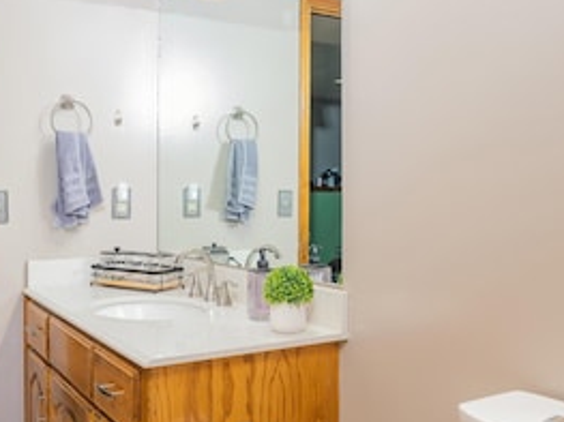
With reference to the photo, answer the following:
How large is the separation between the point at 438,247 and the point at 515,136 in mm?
317

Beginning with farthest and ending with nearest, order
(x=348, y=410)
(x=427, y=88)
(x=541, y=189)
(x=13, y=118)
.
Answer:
(x=13, y=118)
(x=348, y=410)
(x=427, y=88)
(x=541, y=189)

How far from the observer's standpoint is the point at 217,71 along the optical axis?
8.05 feet

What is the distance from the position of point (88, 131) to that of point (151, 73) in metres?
0.38

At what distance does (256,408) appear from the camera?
5.59 feet

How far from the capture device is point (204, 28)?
250 centimetres

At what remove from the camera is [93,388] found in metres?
1.86

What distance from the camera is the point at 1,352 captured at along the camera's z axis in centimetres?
252

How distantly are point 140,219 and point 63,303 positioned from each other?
678 millimetres

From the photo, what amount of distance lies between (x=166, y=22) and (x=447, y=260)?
5.79ft

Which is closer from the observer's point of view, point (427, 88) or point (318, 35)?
point (427, 88)

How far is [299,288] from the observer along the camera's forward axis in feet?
5.88

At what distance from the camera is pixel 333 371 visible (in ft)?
6.02

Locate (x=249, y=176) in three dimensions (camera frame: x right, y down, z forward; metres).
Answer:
(-0.12, -0.12, 2.27)

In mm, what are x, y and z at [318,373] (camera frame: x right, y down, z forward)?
(94, 437, 1809)

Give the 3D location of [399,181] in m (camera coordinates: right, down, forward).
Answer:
(0.29, -0.08, 1.63)

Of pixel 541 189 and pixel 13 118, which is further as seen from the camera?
pixel 13 118

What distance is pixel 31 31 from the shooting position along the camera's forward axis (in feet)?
8.20

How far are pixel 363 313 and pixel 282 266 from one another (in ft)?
1.12

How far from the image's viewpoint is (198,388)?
1.62 m

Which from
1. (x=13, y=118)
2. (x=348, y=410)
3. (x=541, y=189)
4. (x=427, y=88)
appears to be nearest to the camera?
(x=541, y=189)

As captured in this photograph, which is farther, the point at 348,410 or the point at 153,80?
the point at 153,80

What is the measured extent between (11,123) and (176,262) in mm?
847
